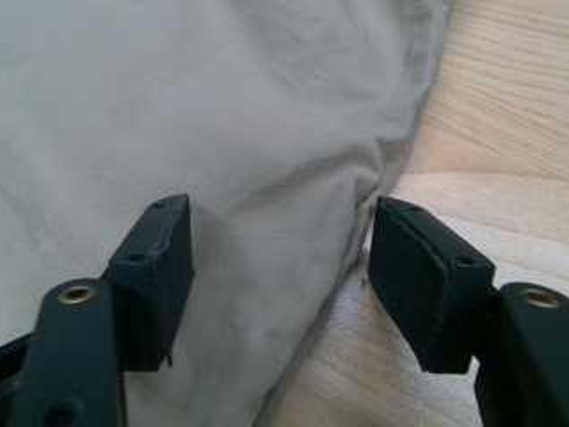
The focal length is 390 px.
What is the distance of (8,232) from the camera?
100 mm

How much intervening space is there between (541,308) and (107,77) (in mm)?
139

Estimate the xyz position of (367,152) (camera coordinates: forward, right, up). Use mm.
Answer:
(109, 23, 17)

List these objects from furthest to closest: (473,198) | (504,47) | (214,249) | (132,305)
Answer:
(504,47) → (473,198) → (214,249) → (132,305)

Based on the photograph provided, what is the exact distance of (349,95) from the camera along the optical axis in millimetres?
126

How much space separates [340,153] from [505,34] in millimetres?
102

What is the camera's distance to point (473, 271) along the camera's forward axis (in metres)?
0.068

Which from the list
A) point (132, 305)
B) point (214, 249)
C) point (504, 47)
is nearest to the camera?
point (132, 305)

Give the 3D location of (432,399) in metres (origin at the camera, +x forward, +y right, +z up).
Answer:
(0.096, 0.035, -0.045)

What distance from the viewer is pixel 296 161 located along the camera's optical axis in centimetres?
10.4

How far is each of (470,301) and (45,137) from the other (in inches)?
4.99

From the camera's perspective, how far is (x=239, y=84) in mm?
127

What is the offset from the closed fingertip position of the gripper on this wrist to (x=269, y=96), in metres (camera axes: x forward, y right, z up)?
(0.012, -0.004, 0.044)

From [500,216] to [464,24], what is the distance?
0.088 metres

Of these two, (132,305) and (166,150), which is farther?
(166,150)

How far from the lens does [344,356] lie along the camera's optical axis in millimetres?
101

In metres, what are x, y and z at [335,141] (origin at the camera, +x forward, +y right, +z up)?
(0.110, 0.014, 0.020)

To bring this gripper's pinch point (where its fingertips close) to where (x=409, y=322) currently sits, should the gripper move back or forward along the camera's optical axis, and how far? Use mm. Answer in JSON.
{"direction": "back", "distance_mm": 33}

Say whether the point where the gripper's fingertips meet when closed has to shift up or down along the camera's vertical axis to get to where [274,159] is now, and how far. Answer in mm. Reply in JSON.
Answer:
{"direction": "up", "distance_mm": 21}

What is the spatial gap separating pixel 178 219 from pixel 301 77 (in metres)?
0.073

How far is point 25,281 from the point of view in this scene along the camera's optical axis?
9.3 centimetres

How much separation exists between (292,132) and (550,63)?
107 millimetres

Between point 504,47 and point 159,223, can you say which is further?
point 504,47

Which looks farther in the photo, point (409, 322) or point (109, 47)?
point (109, 47)

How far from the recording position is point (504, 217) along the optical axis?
0.120m

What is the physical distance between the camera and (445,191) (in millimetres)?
124

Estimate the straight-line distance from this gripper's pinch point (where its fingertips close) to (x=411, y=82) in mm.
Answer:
66
